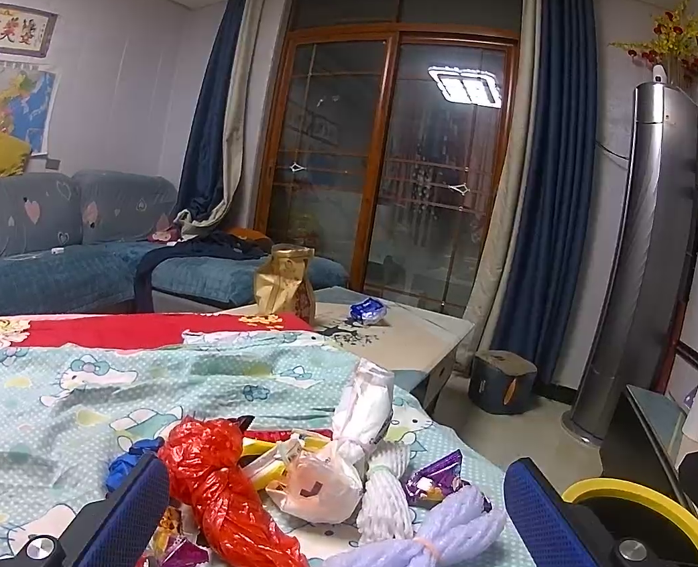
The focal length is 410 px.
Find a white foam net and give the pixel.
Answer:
[385,498]

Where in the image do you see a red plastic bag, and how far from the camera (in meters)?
(228, 505), 0.218 meters

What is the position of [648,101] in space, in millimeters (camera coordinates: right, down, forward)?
(1422, -947, 1451)

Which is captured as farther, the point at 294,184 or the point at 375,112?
the point at 294,184

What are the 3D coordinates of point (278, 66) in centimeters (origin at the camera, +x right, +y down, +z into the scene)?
(-50.8, -166.4, 277.7)

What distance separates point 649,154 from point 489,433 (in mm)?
1514

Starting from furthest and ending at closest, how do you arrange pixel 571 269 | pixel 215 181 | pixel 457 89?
pixel 215 181
pixel 457 89
pixel 571 269

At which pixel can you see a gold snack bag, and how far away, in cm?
(285, 283), 119.0 cm

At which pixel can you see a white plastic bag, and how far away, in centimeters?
(325, 488), 25.1 centimeters

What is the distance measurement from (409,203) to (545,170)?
956 millimetres

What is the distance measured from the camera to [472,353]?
2176mm

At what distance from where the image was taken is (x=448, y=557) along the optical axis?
22.3cm

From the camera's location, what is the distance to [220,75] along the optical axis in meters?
2.669

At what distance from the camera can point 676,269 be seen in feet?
4.891

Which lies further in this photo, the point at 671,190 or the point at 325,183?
the point at 325,183

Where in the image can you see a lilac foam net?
(409,565)

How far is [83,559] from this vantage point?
52 mm

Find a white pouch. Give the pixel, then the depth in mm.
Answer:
(365, 407), 345 mm

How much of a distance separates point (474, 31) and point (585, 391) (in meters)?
2.232

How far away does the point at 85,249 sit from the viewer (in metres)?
2.000

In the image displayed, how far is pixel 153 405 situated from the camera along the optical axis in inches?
14.86

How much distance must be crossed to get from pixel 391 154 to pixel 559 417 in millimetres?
1909

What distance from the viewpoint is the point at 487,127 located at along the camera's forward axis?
2.388 metres
